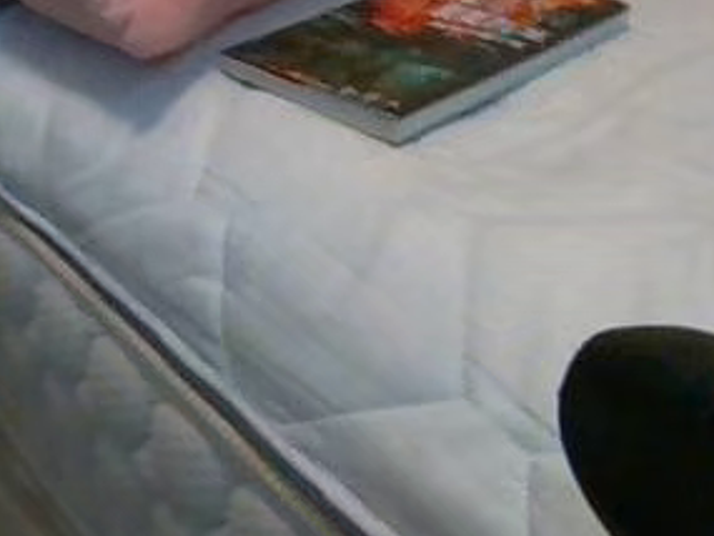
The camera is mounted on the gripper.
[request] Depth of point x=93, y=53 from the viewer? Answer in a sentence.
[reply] It's roughly 63.4 centimeters from the lens.
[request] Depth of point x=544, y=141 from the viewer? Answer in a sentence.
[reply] It's roughly 51.3 centimeters from the lens.
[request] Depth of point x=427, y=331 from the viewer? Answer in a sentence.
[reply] It's roughly 41.4 centimeters from the lens.
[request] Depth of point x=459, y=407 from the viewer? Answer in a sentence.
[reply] It's roughly 38.7 centimeters from the lens.
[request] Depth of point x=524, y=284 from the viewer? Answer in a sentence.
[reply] It's roughly 42.0 centimeters from the lens.
